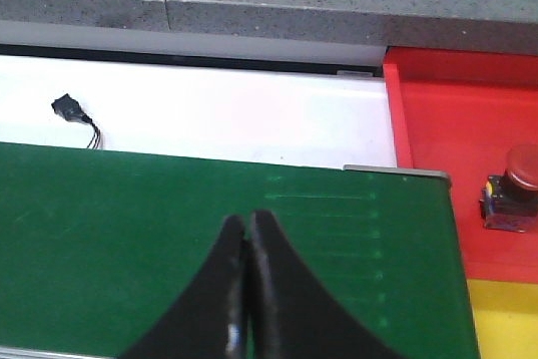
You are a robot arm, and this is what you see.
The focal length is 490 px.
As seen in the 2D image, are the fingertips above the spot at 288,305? yes
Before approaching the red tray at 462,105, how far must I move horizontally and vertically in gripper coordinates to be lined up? right by 217 mm and down by 92 mm
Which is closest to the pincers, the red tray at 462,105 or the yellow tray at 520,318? yellow tray
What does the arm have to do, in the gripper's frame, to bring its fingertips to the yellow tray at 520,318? right by 197 mm, down by 191 mm and forward by 183 mm
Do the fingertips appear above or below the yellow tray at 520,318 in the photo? above
